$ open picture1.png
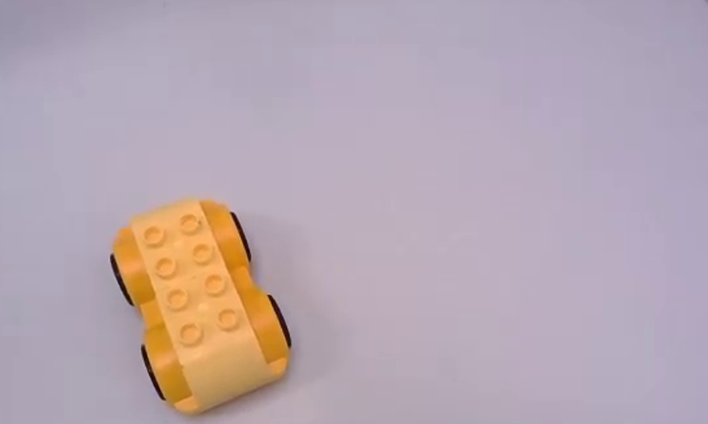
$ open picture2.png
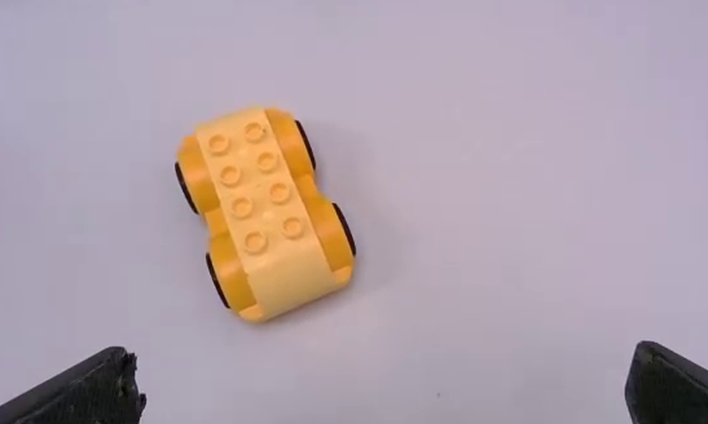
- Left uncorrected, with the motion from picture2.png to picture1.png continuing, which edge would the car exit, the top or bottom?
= bottom
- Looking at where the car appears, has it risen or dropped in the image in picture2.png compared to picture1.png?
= risen
